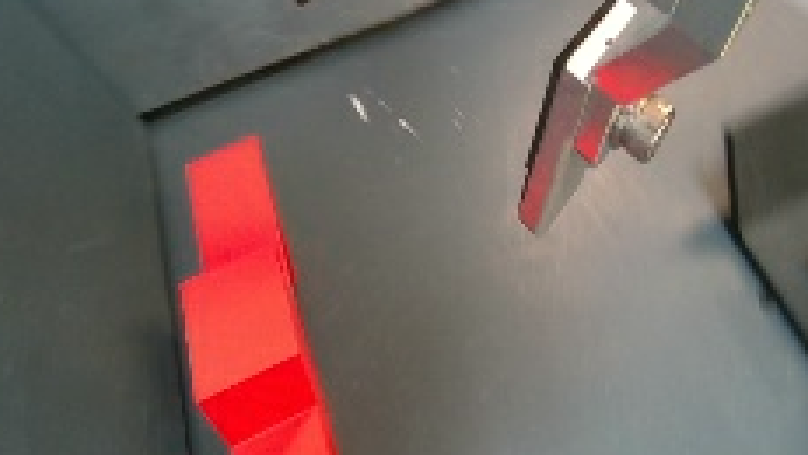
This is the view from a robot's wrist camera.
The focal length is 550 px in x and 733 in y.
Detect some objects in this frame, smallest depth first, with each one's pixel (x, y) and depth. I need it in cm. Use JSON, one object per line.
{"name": "red plastic block", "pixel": [250, 369], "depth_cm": 15.4}
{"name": "red plastic block", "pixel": [232, 197], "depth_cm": 22.0}

